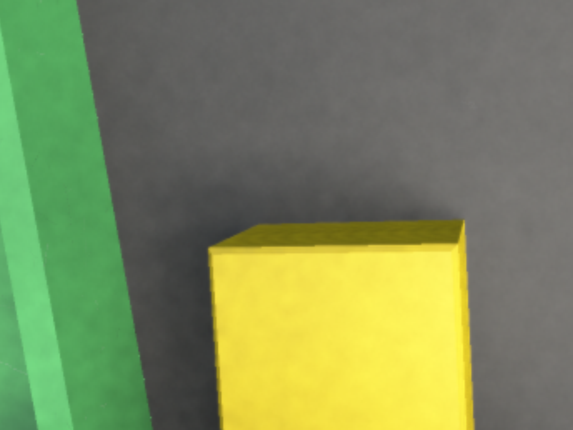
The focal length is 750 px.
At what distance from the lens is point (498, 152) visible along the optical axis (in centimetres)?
11.5

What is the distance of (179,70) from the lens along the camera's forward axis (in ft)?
0.414

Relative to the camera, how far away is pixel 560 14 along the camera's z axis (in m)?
0.110

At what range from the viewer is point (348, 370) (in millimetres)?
99

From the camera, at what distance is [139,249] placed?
5.21 inches

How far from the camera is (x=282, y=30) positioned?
0.121 m

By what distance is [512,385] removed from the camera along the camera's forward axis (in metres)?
0.119

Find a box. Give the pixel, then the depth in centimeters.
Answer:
(347, 399), 10.0 centimeters

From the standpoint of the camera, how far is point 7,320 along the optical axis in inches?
5.42
